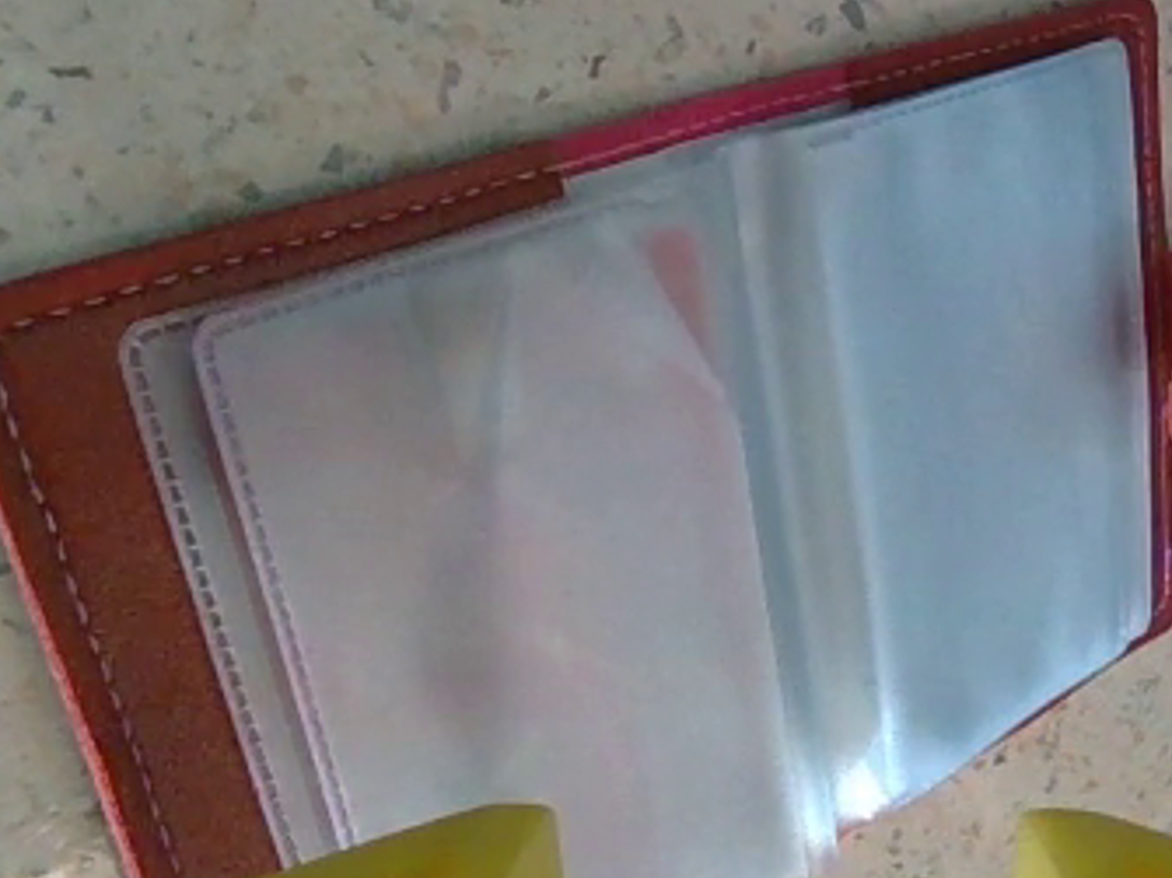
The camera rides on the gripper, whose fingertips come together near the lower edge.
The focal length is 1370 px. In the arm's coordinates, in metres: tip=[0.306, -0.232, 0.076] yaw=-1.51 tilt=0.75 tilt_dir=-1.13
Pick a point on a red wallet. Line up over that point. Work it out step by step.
Red wallet: pixel (669, 473)
Where the gripper would land: (401, 620)
Gap right in the picture ≈ 0.032 m
Gap up in the picture ≈ 0.010 m
Picture right, in the arm's axes = (cos(yaw), sin(yaw)) = (cos(-1.51), sin(-1.51)) = (0.061, -0.998)
Picture up, in the arm's axes = (-sin(yaw), cos(yaw)) = (0.998, 0.061)
Move = gap right · picture right + gap up · picture up = 0.032 · (0.061, -0.998) + 0.010 · (0.998, 0.061) = (0.012, -0.031) m
Target = tip + move = (0.306, -0.232) + (0.012, -0.031) = (0.318, -0.263) m
Length of the move = √(0.012² + (-0.031)²) = 0.033 m
Lined up before moving (within 0.02 m)? 0.033 ≥ 0.02, so no
